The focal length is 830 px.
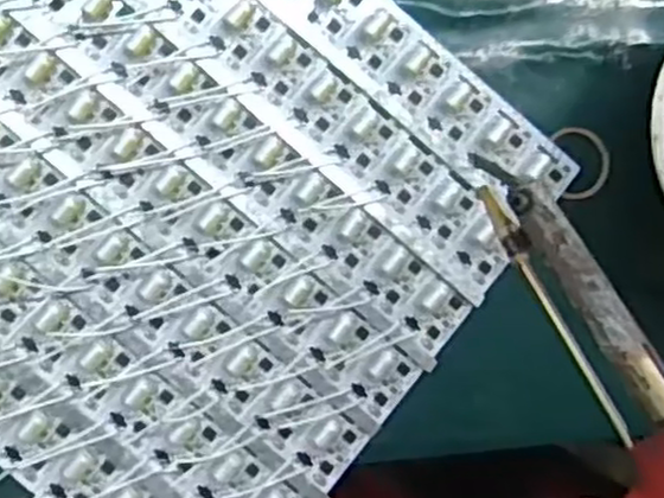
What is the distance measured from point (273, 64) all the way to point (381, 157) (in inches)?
2.31

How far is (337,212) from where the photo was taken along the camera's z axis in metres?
0.341

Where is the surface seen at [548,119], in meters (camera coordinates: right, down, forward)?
(0.092, -0.057, 0.376)

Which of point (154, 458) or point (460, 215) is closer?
point (154, 458)

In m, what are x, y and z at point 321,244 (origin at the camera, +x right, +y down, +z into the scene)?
(-0.005, -0.002, 0.339)

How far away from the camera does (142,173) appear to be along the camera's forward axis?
0.322m

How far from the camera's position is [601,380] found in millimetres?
288

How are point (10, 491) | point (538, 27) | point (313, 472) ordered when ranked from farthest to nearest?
point (538, 27)
point (313, 472)
point (10, 491)

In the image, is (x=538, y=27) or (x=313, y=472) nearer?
(x=313, y=472)

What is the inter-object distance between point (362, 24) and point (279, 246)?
0.099 metres

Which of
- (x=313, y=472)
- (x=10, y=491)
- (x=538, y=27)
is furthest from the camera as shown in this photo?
(x=538, y=27)

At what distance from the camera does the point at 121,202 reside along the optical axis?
1.046 feet

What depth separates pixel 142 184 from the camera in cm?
32.1

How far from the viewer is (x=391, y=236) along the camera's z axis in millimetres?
347

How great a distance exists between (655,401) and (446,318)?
0.324 ft

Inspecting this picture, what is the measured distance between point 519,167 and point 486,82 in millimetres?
39

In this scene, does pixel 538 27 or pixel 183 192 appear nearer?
pixel 183 192

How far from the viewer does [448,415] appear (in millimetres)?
365

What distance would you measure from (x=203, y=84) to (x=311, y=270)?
8.7 centimetres

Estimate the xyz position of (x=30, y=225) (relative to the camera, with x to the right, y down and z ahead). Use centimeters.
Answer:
(-11.8, -0.9, 31.0)

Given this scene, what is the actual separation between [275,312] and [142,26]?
127 mm

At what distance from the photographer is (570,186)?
372 mm

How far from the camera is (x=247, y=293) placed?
33.1cm
